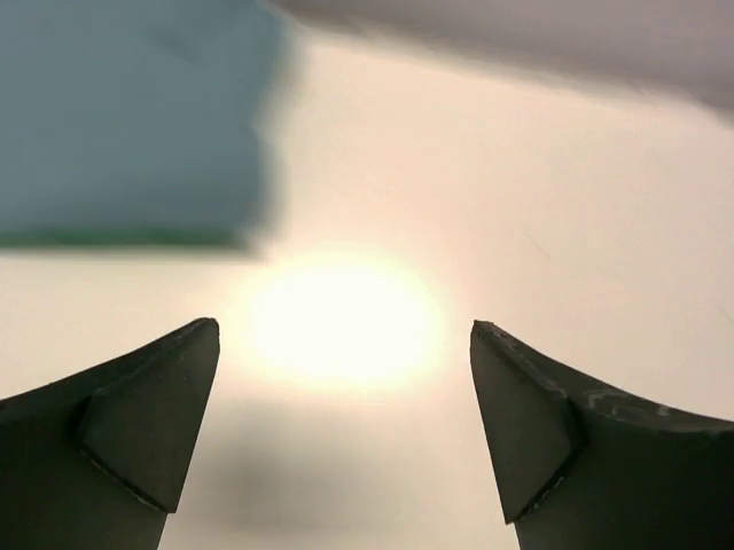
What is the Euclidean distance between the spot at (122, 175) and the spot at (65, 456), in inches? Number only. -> 12.4
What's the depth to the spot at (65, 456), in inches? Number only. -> 2.9
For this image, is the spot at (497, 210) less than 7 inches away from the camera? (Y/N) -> N
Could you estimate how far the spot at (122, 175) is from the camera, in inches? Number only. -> 13.4
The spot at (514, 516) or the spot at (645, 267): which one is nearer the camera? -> spot at (514, 516)
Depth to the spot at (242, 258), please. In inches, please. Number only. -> 14.2
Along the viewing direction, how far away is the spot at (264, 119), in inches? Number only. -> 15.2
